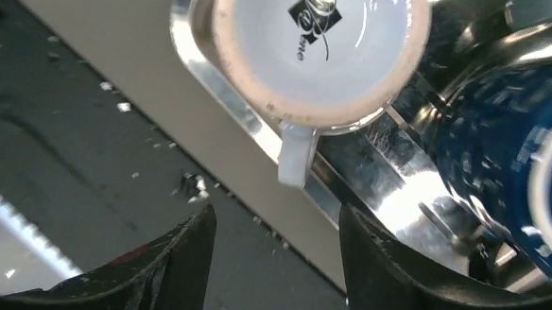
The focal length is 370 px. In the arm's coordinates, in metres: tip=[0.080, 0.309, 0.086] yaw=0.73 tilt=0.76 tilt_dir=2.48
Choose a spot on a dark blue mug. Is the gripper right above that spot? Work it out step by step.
Dark blue mug: pixel (511, 148)
Spot straight below the gripper: (298, 183)
Error right in the picture ≈ 0.083 m
Error up in the picture ≈ 0.029 m
Picture right, in the arm's axes = (cos(yaw), sin(yaw)) = (cos(0.73), sin(0.73)) = (0.745, 0.667)
Picture up, in the arm's axes = (-sin(yaw), cos(yaw)) = (-0.667, 0.745)
Move = error right × picture right + error up × picture up = 0.083 × (0.745, 0.667) + 0.029 × (-0.667, 0.745) = (0.042, 0.077) m
New position = tip + move = (0.080, 0.309) + (0.042, 0.077) = (0.122, 0.386) m
Length of the move = √(0.042² + 0.077²) = 0.088 m
Lined up (within 0.02 m)? 0.088 ≥ 0.02, so no
